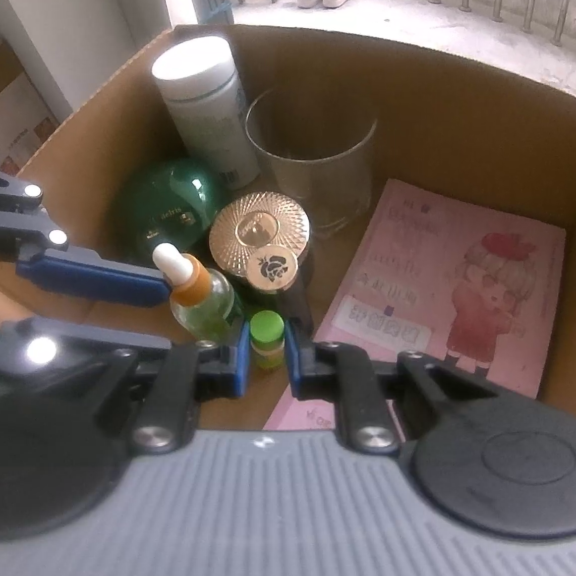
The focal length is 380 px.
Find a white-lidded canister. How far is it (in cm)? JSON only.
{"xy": [203, 102], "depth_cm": 21.9}
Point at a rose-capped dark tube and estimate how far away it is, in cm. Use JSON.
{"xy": [273, 268], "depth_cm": 16.5}
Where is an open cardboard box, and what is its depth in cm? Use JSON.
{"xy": [460, 61], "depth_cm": 15.9}
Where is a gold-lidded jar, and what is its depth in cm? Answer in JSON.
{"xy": [261, 228], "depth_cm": 20.6}
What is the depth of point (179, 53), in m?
0.22
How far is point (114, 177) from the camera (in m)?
0.24
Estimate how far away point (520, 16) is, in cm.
114.9
